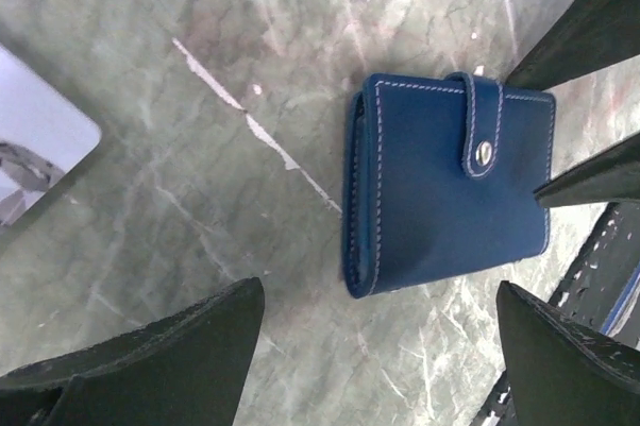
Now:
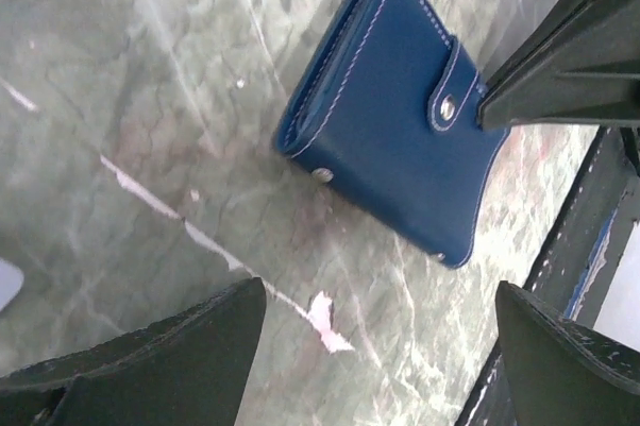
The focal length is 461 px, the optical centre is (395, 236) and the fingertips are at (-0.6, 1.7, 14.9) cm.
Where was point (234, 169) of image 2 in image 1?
[295, 69]
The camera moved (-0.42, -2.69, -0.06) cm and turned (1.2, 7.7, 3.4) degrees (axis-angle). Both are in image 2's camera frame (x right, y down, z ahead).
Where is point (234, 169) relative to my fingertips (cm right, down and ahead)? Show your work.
Match in image 1: (295, 69)
Lens distortion: small
Without the rotation = (295, 69) rotated by (-1.2, -7.7, -3.4) degrees = (219, 82)
Parallax in y = 82 - 169 = -87 px
Pixels from centre = 82 - 236 = -154 px
Depth = (focal length · move down - pixels from centre · move ahead) / parallax = (461 · (-2.69) - (-154) · (-0.06)) / (-87) = (-1240.09 - 9.24) / (-87) = -1249.33 / (-87) = 14.4 cm
Right of the camera = (x - centre x) · depth / focal length = (234 - 395) · 14.4 / 461 = -5.0 cm
Down from the camera = (y - centre y) · depth / focal length = (169 - 236) · 14.4 / 461 = -2.1 cm
From the fingertips = (right, down, depth) - fingertips = (-5.0, -2.1, 14.4) - (-0.6, 1.7, 14.9) = (-4.4, -3.8, -0.5) cm
Between the fingers? no
